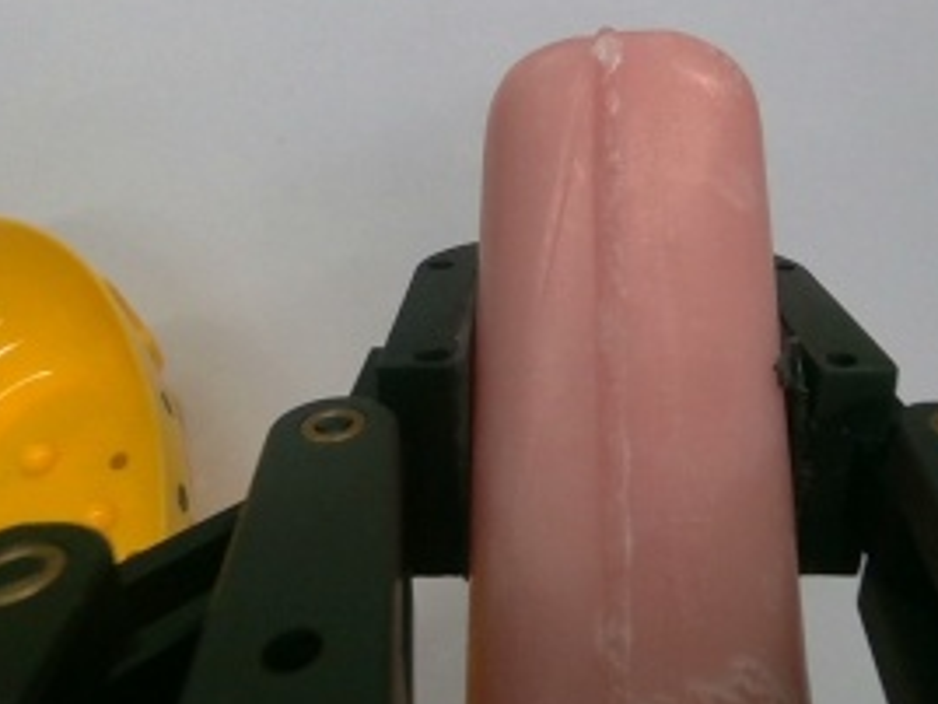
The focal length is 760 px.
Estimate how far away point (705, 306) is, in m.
0.081
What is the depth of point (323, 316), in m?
0.222
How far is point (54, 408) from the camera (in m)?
0.176
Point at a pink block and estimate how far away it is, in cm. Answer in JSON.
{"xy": [635, 646], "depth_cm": 6.8}
